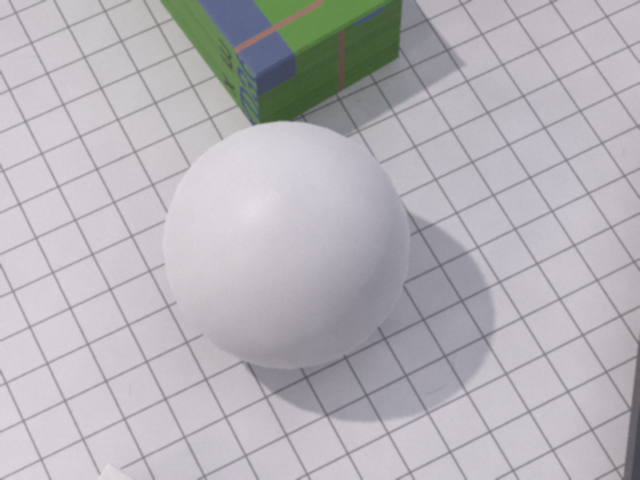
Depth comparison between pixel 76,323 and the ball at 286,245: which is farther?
pixel 76,323
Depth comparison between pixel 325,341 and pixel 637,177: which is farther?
pixel 637,177
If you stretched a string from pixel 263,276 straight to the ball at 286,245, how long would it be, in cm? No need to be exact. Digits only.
1
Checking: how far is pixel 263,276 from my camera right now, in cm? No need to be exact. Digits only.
39
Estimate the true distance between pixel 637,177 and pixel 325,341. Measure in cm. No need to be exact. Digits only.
12
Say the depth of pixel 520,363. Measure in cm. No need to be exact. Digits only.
44
